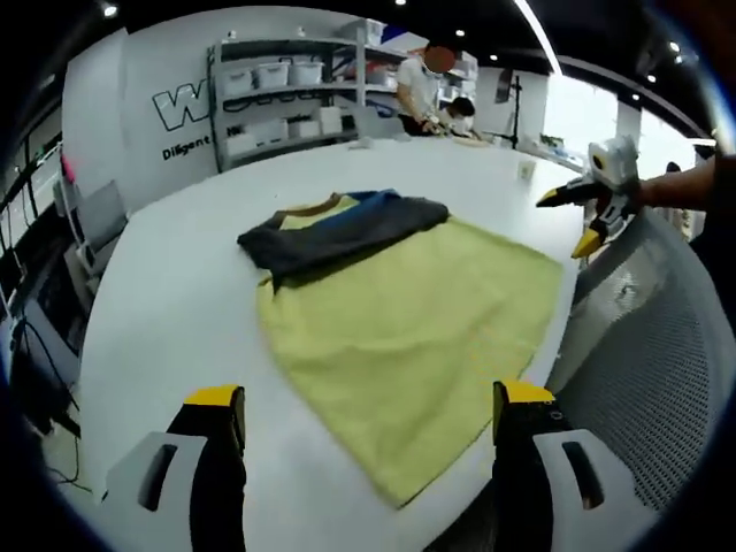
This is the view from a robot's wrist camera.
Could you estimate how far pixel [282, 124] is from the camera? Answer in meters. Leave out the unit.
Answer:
1.915
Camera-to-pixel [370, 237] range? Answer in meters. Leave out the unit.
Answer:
0.336
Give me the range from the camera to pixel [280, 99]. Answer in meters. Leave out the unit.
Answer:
2.117
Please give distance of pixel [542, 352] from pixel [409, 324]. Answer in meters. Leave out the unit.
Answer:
0.138
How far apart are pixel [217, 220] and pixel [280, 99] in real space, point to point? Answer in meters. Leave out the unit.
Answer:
2.639
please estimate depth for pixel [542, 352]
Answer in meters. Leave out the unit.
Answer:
0.187
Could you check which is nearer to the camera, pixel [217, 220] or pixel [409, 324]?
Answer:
pixel [409, 324]
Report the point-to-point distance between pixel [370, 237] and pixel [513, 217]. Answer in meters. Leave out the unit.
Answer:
0.308
